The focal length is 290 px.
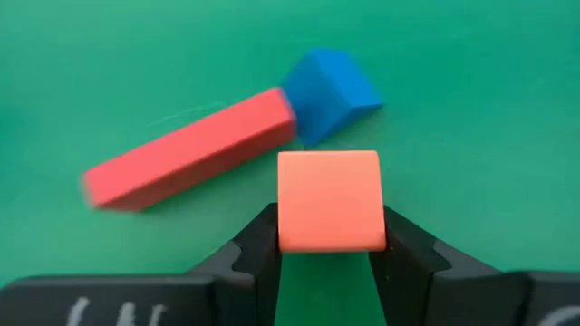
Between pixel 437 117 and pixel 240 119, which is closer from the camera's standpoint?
pixel 240 119

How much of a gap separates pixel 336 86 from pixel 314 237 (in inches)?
2.21

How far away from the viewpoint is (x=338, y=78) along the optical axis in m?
0.111

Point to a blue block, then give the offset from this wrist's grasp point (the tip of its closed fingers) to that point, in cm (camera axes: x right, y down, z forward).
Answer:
(328, 86), offset (0.4, -4.7, -0.1)

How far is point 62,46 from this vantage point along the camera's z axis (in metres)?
0.140

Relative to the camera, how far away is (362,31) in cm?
13.4

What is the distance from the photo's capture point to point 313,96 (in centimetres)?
11.3

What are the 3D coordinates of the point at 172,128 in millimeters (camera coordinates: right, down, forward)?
(-52, -16, 128)

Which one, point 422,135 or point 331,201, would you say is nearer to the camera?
point 331,201

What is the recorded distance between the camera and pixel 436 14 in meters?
0.134

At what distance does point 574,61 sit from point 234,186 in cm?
15.6

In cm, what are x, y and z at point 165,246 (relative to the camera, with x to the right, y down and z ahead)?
(-5.0, 3.3, 11.7)

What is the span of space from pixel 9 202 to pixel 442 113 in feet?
0.619

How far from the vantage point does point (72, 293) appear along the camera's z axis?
35 mm

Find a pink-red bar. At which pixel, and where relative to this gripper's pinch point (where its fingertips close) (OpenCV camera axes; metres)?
(189, 148), offset (-0.044, -0.024, -0.011)

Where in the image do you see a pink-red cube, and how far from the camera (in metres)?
[328,199], 0.084 metres

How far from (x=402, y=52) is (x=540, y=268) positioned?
0.334ft

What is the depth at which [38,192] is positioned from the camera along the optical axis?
124 mm

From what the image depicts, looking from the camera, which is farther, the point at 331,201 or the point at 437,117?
the point at 437,117

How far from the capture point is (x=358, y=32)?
13.4 cm
